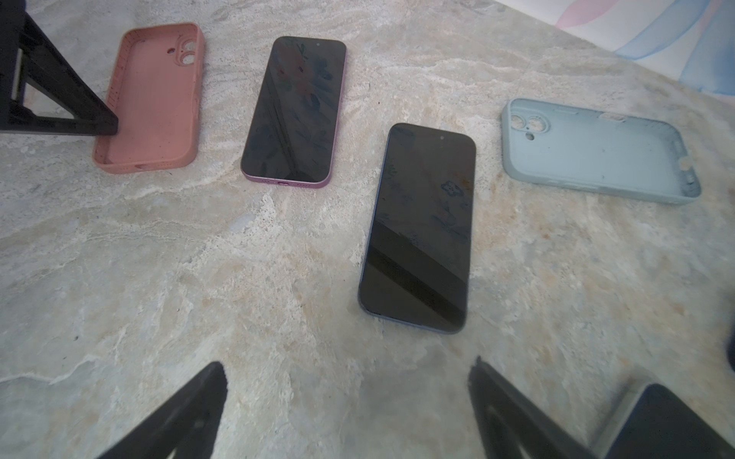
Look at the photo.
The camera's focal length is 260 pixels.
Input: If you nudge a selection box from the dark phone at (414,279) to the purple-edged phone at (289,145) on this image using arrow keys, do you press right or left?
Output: left
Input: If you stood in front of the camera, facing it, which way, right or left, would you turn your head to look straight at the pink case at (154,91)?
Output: right
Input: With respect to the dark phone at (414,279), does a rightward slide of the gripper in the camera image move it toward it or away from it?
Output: toward it
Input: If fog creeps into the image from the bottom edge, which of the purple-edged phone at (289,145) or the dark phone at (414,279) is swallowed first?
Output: the dark phone
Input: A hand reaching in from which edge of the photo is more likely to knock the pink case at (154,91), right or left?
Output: left
